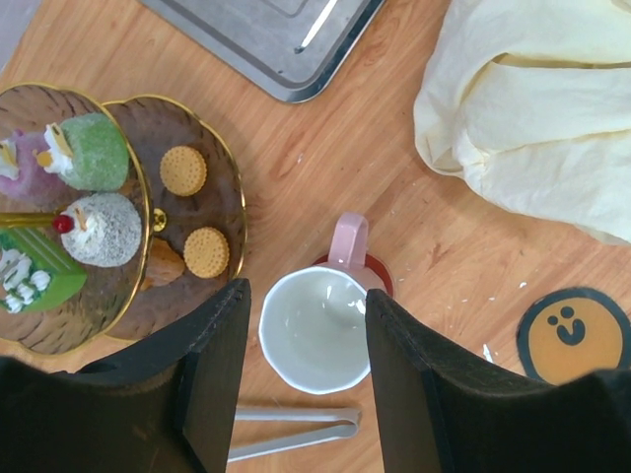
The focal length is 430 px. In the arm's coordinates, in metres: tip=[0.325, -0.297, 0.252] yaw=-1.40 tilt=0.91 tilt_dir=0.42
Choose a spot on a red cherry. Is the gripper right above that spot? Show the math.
Red cherry: at (62, 224)
Going straight down, the gripper lands at: (391, 263)
Offset right in the image: about -0.199 m
Offset up in the image: about 0.026 m
Image right, in the arm's axes = (cos(yaw), sin(yaw)) = (cos(-1.40), sin(-1.40)) = (0.170, -0.985)
Image up, in the arm's axes = (-sin(yaw), cos(yaw)) = (0.985, 0.170)
Move = offset right * image right + offset up * image up = -0.199 * (0.170, -0.985) + 0.026 * (0.985, 0.170) = (-0.008, 0.200) m
New position = tip + move = (0.325, -0.297) + (-0.008, 0.200) = (0.317, -0.097) m
Distance to move = sqrt((-0.008)^2 + 0.200^2) = 0.200 m
Lined up (within 0.02 m)? 0.200 >= 0.02, so no
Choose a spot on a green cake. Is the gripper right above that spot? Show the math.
Green cake: at (41, 276)
Going straight down, the gripper lands at: (391, 263)
Offset right in the image: about -0.222 m
Offset up in the image: about -0.010 m
Image right, in the arm's axes = (cos(yaw), sin(yaw)) = (cos(-1.40), sin(-1.40)) = (0.170, -0.985)
Image up, in the arm's axes = (-sin(yaw), cos(yaw)) = (0.985, 0.170)
Move = offset right * image right + offset up * image up = -0.222 * (0.170, -0.985) + (-0.010) * (0.985, 0.170) = (-0.048, 0.217) m
New position = tip + move = (0.325, -0.297) + (-0.048, 0.217) = (0.277, -0.080) m
Distance to move = sqrt((-0.048)^2 + 0.217^2) = 0.222 m
Lined up (within 0.02 m)? 0.222 >= 0.02, so no
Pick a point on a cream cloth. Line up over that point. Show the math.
Cream cloth: at (567, 103)
Going straight down, the gripper lands at: (391, 263)
Offset right in the image: about 0.112 m
Offset up in the image: about 0.100 m
Image right, in the arm's axes = (cos(yaw), sin(yaw)) = (cos(-1.40), sin(-1.40)) = (0.170, -0.985)
Image up, in the arm's axes = (-sin(yaw), cos(yaw)) = (0.985, 0.170)
Move = offset right * image right + offset up * image up = 0.112 * (0.170, -0.985) + 0.100 * (0.985, 0.170) = (0.118, -0.093) m
New position = tip + move = (0.325, -0.297) + (0.118, -0.093) = (0.443, -0.390) m
Distance to move = sqrt(0.118^2 + (-0.093)^2) = 0.150 m
Already lined up (within 0.02 m)? 0.150 >= 0.02, so no
